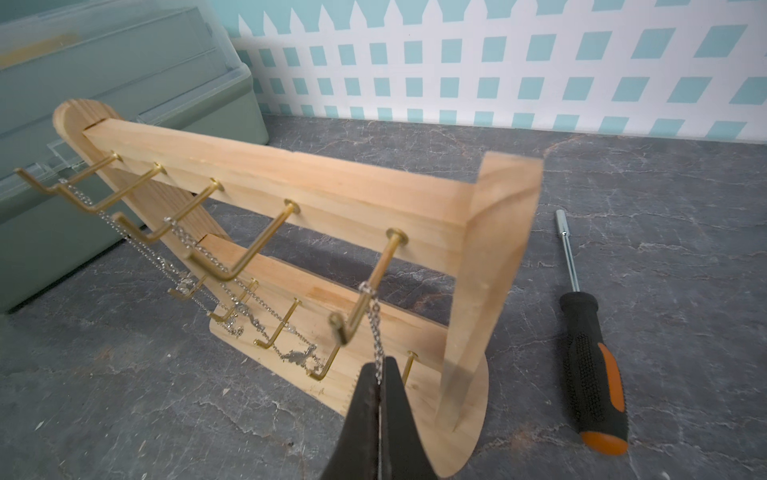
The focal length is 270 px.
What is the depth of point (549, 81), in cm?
39.8
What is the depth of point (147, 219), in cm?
17.9
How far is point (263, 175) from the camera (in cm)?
9.2
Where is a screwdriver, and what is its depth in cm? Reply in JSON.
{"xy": [595, 387], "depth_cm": 17.0}
